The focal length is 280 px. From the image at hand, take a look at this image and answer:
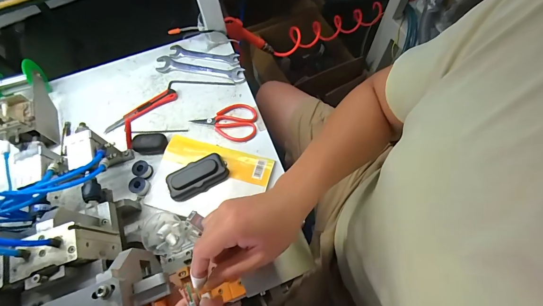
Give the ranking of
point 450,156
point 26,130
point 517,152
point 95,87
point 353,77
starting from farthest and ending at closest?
point 353,77 → point 95,87 → point 26,130 → point 450,156 → point 517,152

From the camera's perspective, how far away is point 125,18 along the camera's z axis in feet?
4.409

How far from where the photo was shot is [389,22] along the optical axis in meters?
0.941

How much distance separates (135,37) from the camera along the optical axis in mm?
1463

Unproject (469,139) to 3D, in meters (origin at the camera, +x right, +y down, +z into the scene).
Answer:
(0.158, -0.011, 0.226)

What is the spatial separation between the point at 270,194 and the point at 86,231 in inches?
8.52

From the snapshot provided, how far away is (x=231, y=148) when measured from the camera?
0.542 metres

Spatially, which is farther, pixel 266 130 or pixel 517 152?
pixel 266 130

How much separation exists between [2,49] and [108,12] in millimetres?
719

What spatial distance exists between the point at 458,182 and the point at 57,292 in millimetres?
415

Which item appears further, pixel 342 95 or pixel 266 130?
pixel 342 95

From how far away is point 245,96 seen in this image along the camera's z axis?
58.2cm

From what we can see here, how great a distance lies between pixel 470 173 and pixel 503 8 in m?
0.131

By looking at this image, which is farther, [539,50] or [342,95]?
[342,95]

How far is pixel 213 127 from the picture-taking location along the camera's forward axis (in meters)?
0.559

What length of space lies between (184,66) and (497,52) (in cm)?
54.9

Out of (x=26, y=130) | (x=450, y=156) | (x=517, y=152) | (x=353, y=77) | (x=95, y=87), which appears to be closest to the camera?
(x=517, y=152)

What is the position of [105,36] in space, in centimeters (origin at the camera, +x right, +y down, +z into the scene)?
(-83.4, -58.5, 142.2)

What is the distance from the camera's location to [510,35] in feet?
0.699

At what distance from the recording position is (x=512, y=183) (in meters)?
0.194

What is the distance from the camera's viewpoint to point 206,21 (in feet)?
1.917

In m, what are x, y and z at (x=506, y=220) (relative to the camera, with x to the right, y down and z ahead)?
(0.161, 0.046, 0.194)

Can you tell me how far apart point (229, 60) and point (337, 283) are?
491mm
